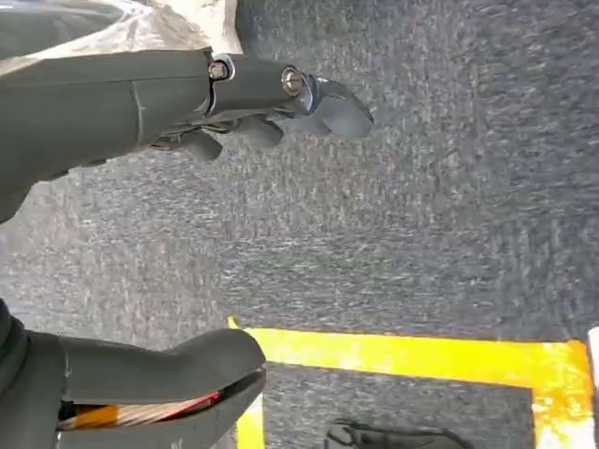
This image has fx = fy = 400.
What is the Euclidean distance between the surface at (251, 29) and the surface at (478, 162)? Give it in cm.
51.3 cm
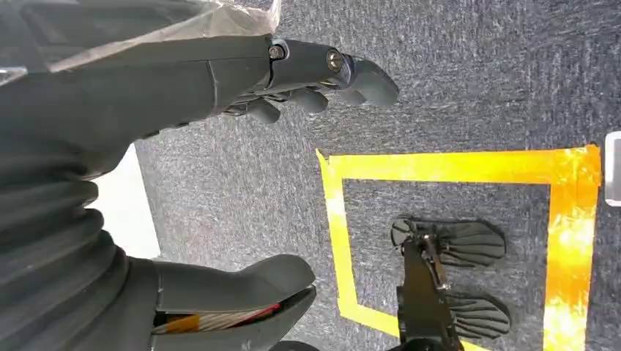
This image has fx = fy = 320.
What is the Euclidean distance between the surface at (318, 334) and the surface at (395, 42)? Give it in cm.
93.1 cm
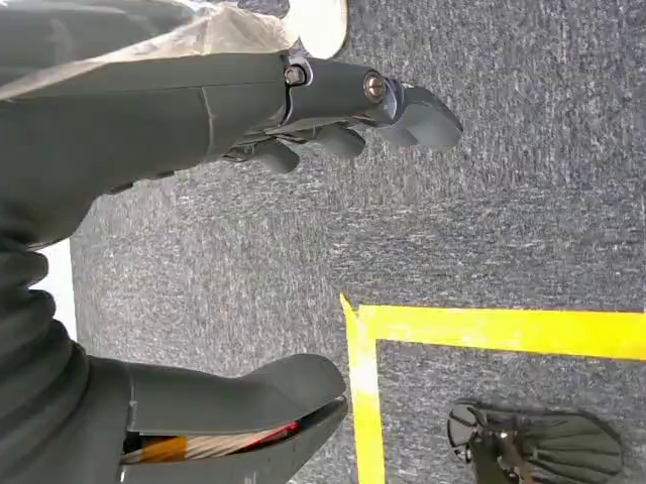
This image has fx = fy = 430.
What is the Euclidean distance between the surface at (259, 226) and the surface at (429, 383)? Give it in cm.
48.6 cm
